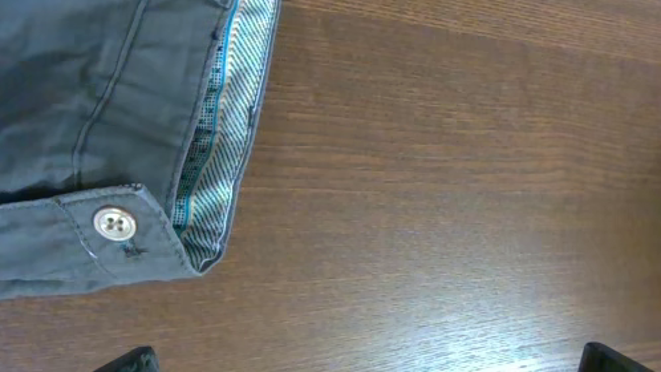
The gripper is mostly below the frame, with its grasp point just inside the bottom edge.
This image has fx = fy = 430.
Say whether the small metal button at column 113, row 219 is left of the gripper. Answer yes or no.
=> yes
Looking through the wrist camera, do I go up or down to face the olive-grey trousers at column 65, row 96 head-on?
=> Head up to aim at the olive-grey trousers at column 65, row 96.
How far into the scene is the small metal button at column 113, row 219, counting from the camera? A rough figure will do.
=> 7 in, roughly.
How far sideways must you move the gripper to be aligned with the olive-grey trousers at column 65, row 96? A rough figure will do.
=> 5 in to the left to line up with the olive-grey trousers at column 65, row 96.
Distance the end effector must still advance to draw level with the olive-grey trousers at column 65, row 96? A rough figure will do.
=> Approximately 4 in.
